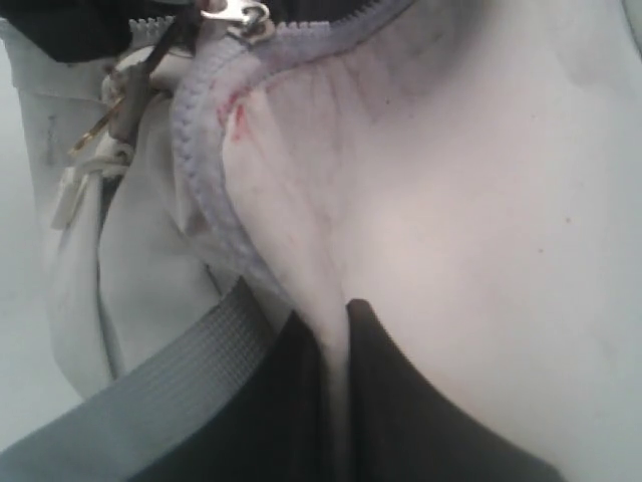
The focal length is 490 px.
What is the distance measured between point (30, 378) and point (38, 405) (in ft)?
0.040

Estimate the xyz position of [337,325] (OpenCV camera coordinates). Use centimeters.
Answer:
(0.4, 2.2, 10.1)

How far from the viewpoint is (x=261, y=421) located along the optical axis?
71 mm

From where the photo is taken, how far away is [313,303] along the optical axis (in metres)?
0.109

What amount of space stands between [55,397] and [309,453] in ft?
0.650

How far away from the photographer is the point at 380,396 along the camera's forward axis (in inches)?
3.04

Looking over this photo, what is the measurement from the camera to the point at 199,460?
0.201 feet

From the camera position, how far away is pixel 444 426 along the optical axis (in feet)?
0.223

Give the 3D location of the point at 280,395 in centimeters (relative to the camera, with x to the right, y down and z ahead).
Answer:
(-0.6, 2.8, 7.8)

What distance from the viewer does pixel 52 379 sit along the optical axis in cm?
21.9

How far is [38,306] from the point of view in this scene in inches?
8.85

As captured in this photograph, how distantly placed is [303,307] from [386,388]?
0.110 ft

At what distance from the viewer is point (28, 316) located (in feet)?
0.733

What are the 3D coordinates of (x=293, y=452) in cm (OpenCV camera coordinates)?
(-0.3, 3.0, 6.3)

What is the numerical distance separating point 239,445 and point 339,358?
3.4cm

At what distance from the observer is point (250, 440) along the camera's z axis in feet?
0.216
